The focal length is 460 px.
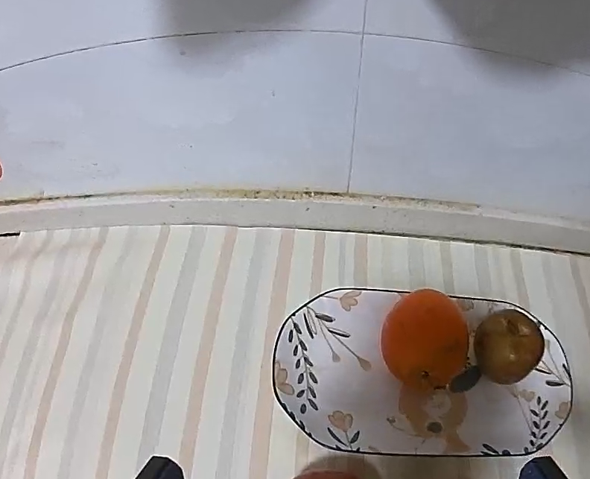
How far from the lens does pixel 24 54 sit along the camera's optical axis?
14.01 inches

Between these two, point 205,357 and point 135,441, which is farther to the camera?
point 205,357

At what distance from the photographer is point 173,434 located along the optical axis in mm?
358

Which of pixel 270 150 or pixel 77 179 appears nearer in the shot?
pixel 270 150

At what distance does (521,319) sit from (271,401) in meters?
0.228

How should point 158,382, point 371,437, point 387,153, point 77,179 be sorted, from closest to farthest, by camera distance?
point 371,437, point 158,382, point 387,153, point 77,179

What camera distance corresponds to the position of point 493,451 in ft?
1.024

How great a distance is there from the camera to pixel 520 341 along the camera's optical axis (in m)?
0.339

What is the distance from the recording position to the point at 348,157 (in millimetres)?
443

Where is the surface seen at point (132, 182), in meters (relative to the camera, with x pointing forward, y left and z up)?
(0.487, 0.180, 0.068)

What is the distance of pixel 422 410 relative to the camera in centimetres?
35.7

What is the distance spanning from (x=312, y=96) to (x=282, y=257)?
17.3cm

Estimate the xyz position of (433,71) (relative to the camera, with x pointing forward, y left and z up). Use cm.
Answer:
(35.7, -11.1, 14.7)

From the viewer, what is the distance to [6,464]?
336mm

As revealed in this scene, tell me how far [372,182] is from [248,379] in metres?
0.230

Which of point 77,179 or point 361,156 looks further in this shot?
point 77,179

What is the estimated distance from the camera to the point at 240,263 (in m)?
0.477

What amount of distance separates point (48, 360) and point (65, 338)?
0.029 meters

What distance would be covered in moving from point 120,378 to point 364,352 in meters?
0.231

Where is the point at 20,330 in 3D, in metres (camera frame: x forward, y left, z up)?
(0.434, 0.307, -0.083)

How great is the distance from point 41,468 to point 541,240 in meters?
0.579

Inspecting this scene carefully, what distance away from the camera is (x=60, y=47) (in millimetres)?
354

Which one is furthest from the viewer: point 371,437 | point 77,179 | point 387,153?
point 77,179
